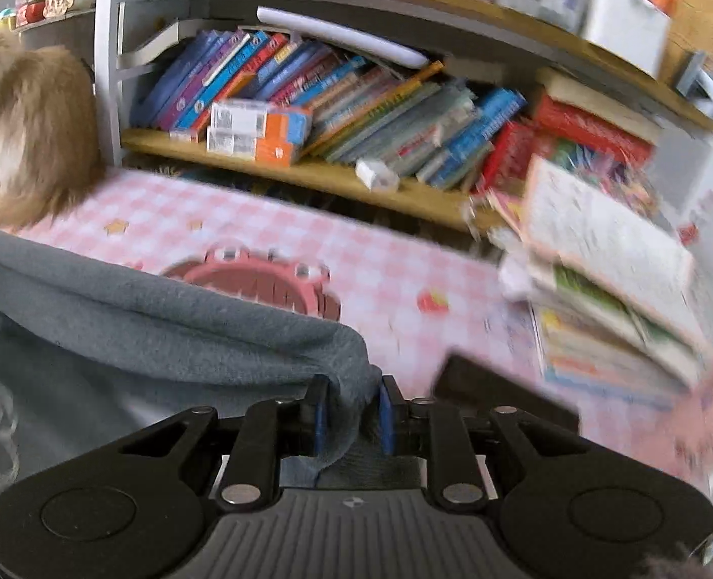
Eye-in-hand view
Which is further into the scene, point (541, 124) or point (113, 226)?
point (541, 124)
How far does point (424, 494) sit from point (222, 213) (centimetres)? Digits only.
48.1
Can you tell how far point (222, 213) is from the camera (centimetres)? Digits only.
47.7
